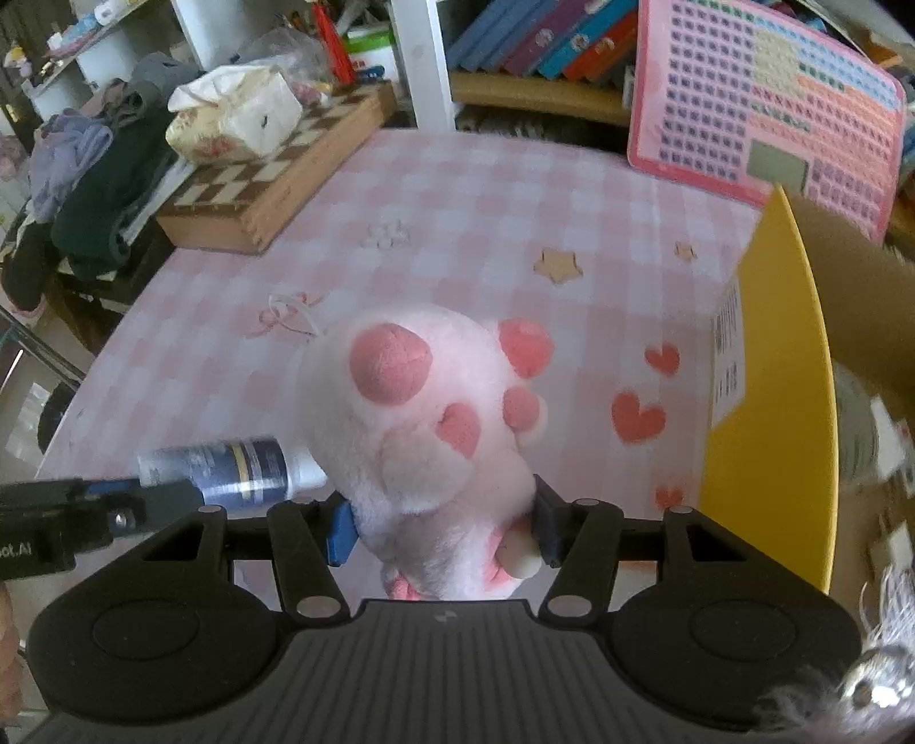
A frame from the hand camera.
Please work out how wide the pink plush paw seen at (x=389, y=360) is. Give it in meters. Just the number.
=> 0.017
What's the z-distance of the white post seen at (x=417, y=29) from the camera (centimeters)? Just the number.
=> 31.7
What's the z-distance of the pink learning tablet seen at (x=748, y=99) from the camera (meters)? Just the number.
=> 0.254
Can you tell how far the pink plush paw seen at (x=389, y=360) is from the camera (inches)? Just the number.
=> 3.5
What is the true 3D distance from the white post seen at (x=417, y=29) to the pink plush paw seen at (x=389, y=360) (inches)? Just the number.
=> 16.3
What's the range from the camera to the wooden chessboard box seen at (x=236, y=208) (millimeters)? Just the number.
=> 312
